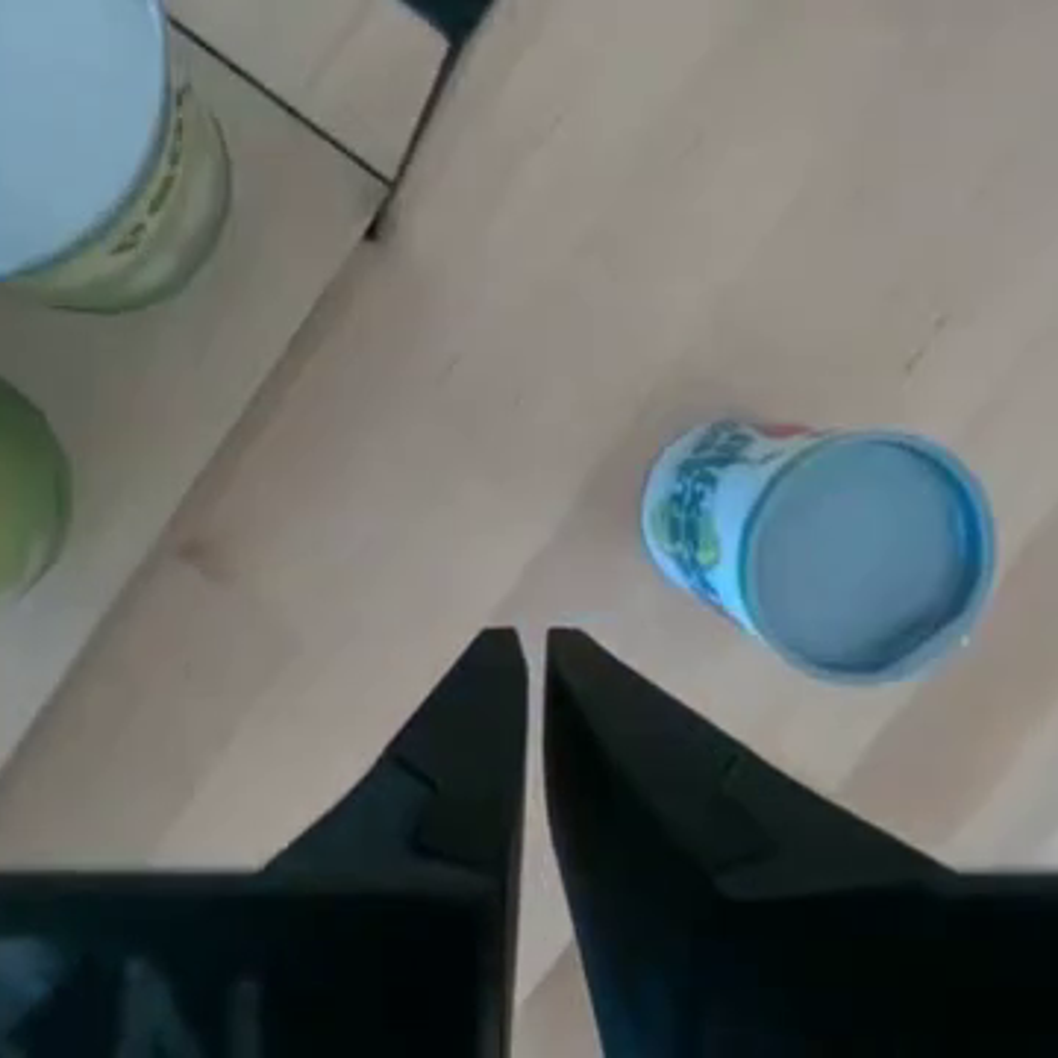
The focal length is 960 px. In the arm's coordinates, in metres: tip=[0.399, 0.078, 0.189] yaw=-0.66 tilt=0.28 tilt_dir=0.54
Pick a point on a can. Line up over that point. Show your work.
Can: pixel (818, 527)
Going straight down, the gripper lands at: (398, 519)
Offset right in the image ≈ 0.099 m
Offset up in the image ≈ 0.005 m
Image right, in the arm's axes = (cos(yaw), sin(yaw)) = (cos(-0.66), sin(-0.66)) = (0.790, -0.613)
Image up, in the arm's axes = (-sin(yaw), cos(yaw)) = (0.613, 0.790)
Move = offset right × image right + offset up × image up = 0.099 × (0.790, -0.613) + 0.005 × (0.613, 0.790) = (0.081, -0.057) m
Target = tip + move = (0.399, 0.078) + (0.081, -0.057) = (0.480, 0.021) m
Distance to move = √(0.081² + (-0.057)²) = 0.099 m
Lined up before the move (within 0.02 m)? 0.099 ≥ 0.02, so no
